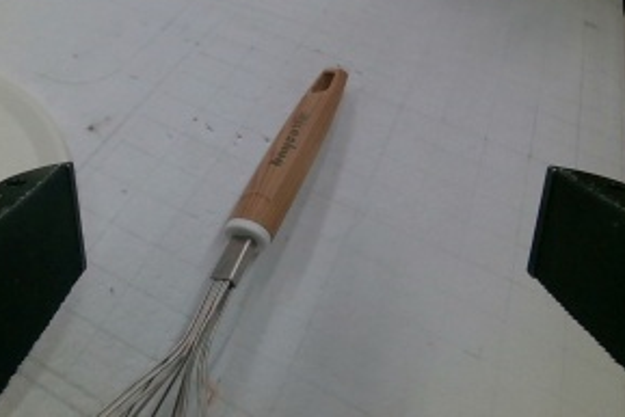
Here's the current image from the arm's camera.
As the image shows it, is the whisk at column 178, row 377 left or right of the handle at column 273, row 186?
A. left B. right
A. left

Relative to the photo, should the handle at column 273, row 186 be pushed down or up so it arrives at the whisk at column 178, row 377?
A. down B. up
A. down

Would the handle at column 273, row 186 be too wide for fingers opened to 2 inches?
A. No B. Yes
A. No

